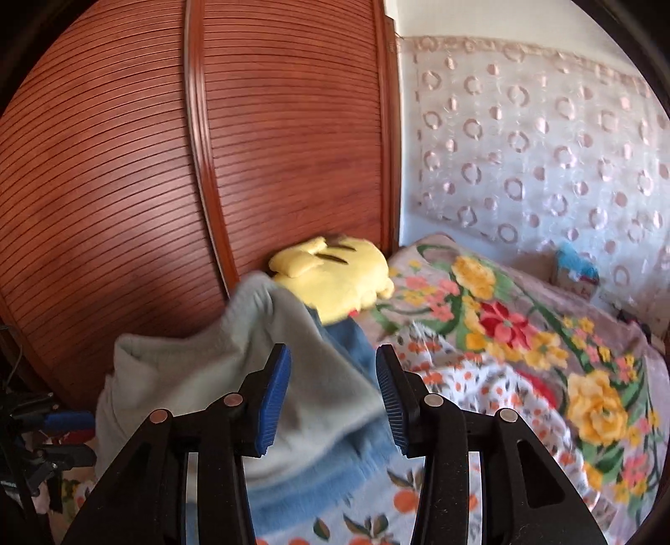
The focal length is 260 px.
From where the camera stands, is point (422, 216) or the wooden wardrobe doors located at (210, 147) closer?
The wooden wardrobe doors located at (210, 147)
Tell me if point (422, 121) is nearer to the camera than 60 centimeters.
No
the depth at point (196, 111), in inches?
Approx. 16.3 inches
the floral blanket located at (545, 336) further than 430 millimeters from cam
Yes
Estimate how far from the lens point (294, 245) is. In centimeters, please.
Approx. 75.0 centimeters
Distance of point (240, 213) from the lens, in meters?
Approx. 0.596 meters
